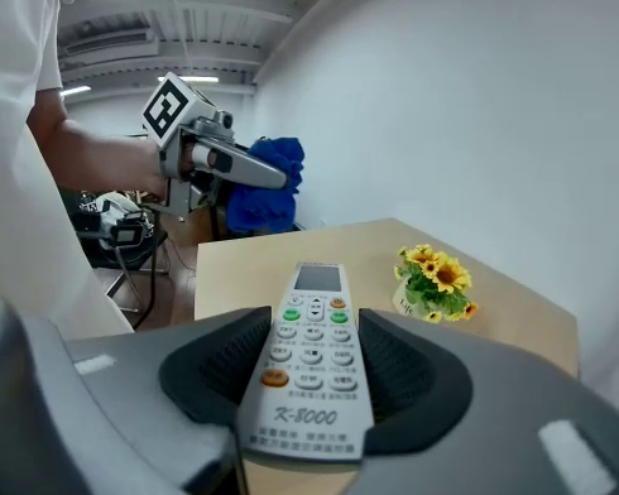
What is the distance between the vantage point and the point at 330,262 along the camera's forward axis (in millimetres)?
613

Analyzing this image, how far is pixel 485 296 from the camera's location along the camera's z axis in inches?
17.93

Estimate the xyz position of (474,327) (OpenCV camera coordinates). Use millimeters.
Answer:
(394, 211, 365)

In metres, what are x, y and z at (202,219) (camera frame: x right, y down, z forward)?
(-1.537, -0.373, 2.535)

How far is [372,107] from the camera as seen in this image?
94.0cm

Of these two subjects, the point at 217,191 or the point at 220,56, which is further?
the point at 220,56

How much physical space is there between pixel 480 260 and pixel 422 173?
1.562 feet

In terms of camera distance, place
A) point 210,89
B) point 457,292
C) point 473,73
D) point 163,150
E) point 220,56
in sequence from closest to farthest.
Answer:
point 163,150
point 457,292
point 473,73
point 220,56
point 210,89

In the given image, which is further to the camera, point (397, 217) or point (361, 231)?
point (397, 217)

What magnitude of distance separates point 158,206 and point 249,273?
1.184 ft

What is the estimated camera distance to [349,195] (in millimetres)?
1333

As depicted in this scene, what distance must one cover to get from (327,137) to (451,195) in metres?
1.12

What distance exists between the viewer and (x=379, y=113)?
2.966 ft

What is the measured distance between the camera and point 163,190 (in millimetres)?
186

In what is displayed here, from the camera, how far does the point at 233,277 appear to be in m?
0.51

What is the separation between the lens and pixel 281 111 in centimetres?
226.0

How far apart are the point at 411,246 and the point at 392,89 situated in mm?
871

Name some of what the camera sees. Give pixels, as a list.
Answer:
- remote control [310,359]
